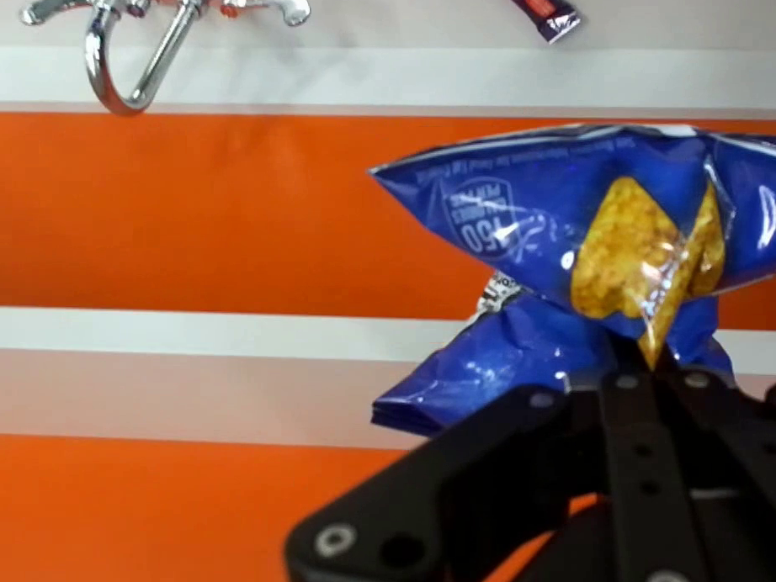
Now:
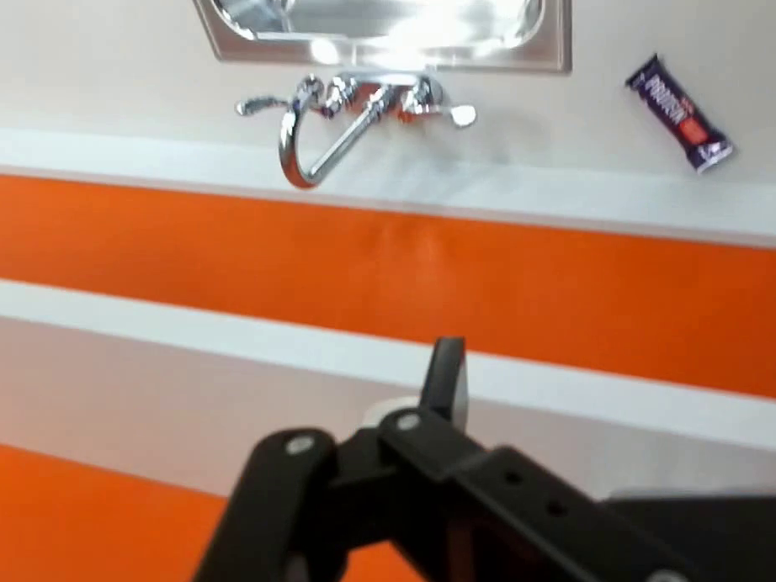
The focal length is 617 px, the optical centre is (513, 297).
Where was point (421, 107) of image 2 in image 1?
[244, 0]
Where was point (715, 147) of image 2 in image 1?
[565, 19]
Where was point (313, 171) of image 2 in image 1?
[136, 94]
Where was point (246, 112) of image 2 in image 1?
[35, 19]
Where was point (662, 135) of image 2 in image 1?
[511, 7]
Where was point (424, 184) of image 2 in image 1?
[269, 80]
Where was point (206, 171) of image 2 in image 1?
[9, 84]
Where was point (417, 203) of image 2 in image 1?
[265, 104]
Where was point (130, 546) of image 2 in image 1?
[52, 507]
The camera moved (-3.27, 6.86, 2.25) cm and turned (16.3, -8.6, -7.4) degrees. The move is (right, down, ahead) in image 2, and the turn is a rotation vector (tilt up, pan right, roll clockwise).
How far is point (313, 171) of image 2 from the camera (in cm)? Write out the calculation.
Match in image 1: (136, 94)
Lens distortion: small
With the camera's turn undone = (136, 94) rotated by (-16.3, 8.6, 7.4) degrees = (284, 249)
Parallax in y = 249 - 171 = 78 px
Pixels from centre = 249 - 297 = -48 px
Depth = (focal length * move down - pixels from centre * move ahead) / parallax = (617 * 6.86 - (-48) * 2.25) / 78 = (4232.62 - (-108)) / 78 = 4340.62 / 78 = 55.6 cm
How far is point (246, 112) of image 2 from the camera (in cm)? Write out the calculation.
Match in image 1: (35, 19)
Lens distortion: small
With the camera's turn undone = (35, 19) rotated by (-16.3, 8.6, 7.4) degrees = (222, 183)
Parallax in y = 183 - 112 = 71 px
Pixels from centre = 183 - 297 = -114 px
Depth = (focal length * move down - pixels from centre * move ahead) / parallax = (617 * 6.86 - (-114) * 2.25) / 71 = (4232.62 - (-256.5)) / 71 = 4489.12 / 71 = 63.2 cm
